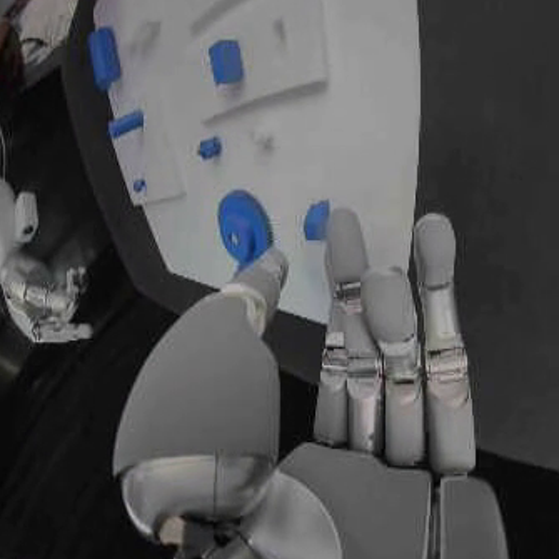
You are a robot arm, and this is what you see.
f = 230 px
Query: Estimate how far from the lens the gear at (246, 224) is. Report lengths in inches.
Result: ~7.5 in
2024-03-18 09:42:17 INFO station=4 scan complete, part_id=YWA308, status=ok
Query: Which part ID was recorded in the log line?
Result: YWA308
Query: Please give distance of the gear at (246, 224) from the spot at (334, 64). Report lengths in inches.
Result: ~4.6 in
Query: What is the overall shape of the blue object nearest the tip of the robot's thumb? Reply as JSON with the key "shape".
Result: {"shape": "round"}
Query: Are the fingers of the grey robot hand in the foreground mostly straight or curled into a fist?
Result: Mostly straight
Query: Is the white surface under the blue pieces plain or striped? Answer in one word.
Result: Plain
